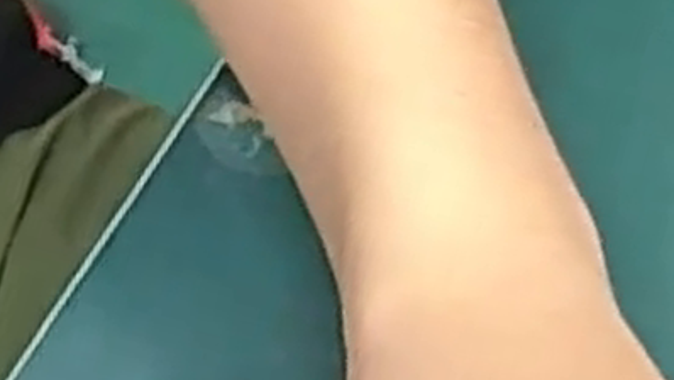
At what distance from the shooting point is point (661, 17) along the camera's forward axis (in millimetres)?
323

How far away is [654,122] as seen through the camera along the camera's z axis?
312 mm

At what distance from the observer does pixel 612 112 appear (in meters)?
0.316

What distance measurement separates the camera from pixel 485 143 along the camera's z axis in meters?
0.220

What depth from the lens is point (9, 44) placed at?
0.494 meters

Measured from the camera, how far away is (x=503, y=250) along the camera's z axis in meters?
0.205

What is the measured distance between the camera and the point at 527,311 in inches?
7.74
